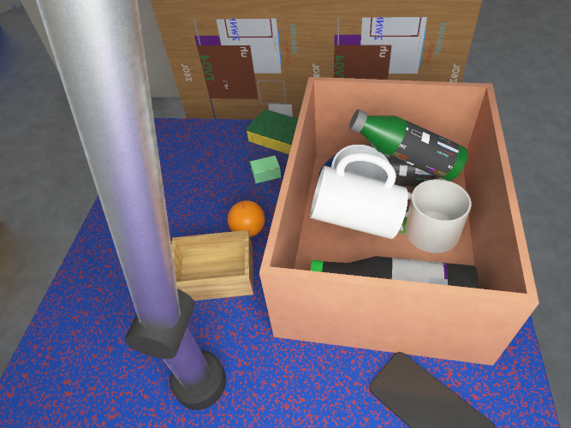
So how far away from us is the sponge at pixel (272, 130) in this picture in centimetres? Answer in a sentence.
Seen from the camera, the sponge at pixel (272, 130) lies at a depth of 88.0 centimetres.

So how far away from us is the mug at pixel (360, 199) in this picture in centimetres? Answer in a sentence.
Seen from the camera, the mug at pixel (360, 199) lies at a depth of 53.2 centimetres.

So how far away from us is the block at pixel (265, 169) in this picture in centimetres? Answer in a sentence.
Seen from the camera, the block at pixel (265, 169) lies at a depth of 82.0 centimetres.

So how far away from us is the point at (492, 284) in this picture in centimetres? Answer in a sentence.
Seen from the camera, the point at (492, 284) lies at a depth of 57.9 centimetres.

